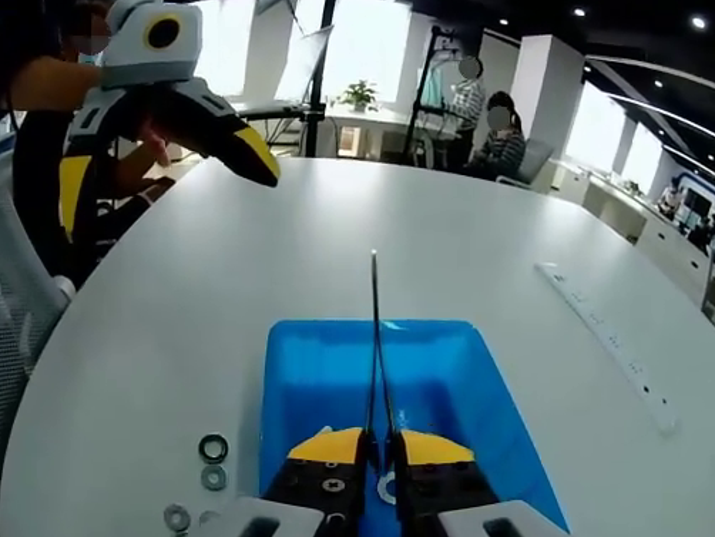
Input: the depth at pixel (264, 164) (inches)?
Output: 7.1 inches
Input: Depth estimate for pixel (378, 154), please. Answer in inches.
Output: 111.4 inches
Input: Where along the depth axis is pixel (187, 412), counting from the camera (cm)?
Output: 15.1 centimetres
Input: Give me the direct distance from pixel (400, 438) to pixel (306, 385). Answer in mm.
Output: 91 millimetres
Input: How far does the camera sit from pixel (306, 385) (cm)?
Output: 17.5 centimetres
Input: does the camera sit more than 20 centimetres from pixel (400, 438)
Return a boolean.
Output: false
